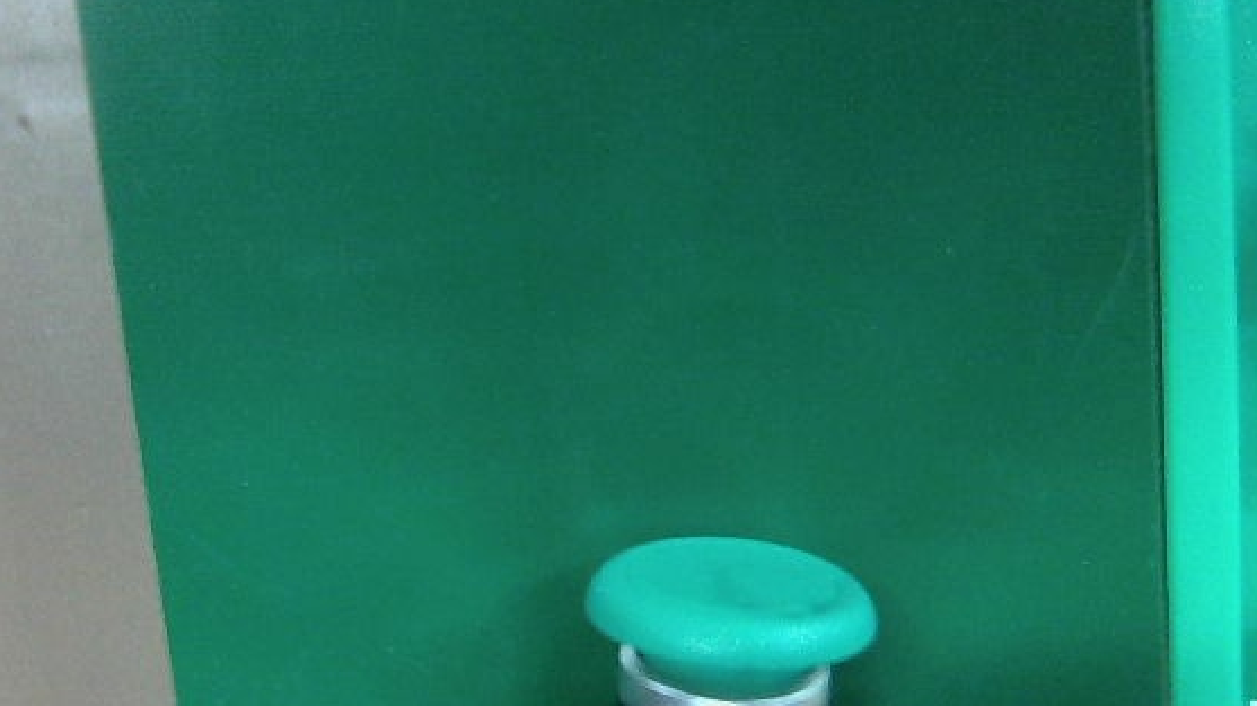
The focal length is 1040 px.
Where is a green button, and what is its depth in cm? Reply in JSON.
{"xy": [732, 616], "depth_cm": 14.0}
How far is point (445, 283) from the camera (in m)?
0.147
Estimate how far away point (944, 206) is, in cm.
15.0
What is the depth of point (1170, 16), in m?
0.190
